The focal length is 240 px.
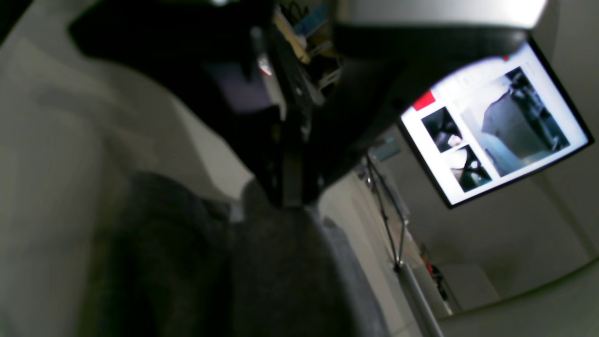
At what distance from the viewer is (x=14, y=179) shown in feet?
0.32

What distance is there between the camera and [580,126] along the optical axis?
22.46 inches

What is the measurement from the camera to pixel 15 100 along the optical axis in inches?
4.30
